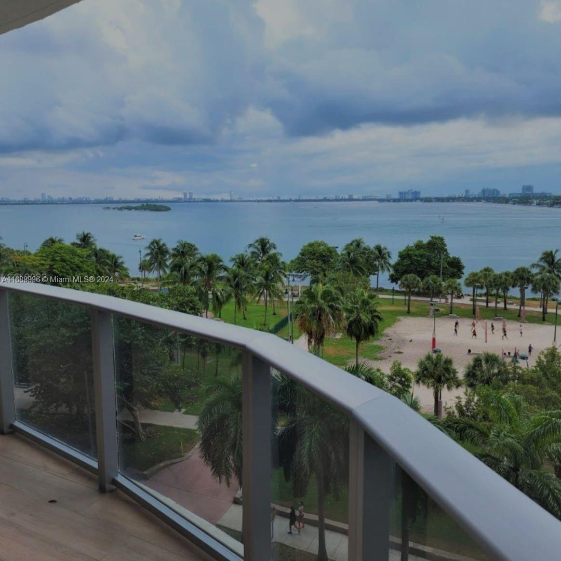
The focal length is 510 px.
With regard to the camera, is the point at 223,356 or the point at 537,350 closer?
the point at 223,356

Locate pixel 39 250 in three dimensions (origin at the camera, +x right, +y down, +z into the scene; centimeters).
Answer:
(-2094, -259, 4412)

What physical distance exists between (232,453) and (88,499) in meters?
0.95

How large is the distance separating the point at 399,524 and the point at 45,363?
6.90 feet

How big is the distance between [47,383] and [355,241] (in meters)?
56.2

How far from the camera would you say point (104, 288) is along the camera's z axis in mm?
36938

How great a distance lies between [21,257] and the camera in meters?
40.5

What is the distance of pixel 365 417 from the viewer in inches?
33.7

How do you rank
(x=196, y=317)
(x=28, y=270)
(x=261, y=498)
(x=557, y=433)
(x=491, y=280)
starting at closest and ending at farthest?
1. (x=261, y=498)
2. (x=196, y=317)
3. (x=557, y=433)
4. (x=28, y=270)
5. (x=491, y=280)

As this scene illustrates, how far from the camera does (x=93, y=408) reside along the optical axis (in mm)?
2203

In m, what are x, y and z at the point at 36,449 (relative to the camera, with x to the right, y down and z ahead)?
(-1.24, 0.86, 2.58)

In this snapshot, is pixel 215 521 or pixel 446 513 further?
pixel 215 521

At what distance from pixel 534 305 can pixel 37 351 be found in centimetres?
6190

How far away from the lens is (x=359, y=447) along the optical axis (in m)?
0.93

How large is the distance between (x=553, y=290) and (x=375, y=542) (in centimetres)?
5444

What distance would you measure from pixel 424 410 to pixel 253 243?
1191 inches

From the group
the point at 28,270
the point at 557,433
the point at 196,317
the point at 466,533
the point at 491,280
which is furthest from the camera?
the point at 491,280

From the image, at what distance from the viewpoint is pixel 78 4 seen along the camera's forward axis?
7.70ft

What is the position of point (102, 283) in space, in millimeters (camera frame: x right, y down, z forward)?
(-14250, 229, 40719)

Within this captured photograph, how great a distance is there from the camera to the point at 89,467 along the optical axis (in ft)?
7.56

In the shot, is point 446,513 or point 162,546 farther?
point 162,546

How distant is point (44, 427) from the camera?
2.58 m

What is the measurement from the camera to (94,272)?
147 ft
